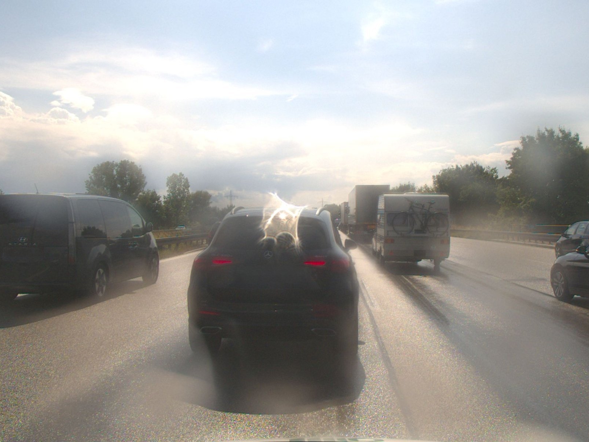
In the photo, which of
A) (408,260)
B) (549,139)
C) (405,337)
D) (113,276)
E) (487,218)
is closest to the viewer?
(405,337)

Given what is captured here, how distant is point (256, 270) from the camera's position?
5.99 meters

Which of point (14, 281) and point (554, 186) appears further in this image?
point (554, 186)

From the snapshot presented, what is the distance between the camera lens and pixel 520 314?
9860 mm

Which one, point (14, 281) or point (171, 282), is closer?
point (14, 281)

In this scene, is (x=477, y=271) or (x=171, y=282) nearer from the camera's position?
(x=171, y=282)

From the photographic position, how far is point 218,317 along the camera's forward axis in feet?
19.1

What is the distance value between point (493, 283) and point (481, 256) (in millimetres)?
11454

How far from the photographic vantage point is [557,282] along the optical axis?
12.2m

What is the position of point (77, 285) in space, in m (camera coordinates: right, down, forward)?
(-3.75, 1.06, 10.36)

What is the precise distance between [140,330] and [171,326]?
0.61 metres

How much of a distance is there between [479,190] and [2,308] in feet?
225

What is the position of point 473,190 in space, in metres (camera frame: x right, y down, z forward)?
(21.83, -3.49, 72.24)

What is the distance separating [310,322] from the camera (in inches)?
227

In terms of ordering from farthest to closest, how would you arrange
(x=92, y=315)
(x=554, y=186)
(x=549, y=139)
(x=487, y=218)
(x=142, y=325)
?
1. (x=487, y=218)
2. (x=549, y=139)
3. (x=554, y=186)
4. (x=92, y=315)
5. (x=142, y=325)

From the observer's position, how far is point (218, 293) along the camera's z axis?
5.89 metres

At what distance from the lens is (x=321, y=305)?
5834mm

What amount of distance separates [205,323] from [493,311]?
599 centimetres

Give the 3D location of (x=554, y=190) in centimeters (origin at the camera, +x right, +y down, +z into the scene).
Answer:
(2105, -231, 4769)

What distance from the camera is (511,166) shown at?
52.4 m

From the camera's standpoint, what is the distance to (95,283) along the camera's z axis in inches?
431

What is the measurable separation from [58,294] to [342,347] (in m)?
6.16

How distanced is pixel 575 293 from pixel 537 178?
132 ft
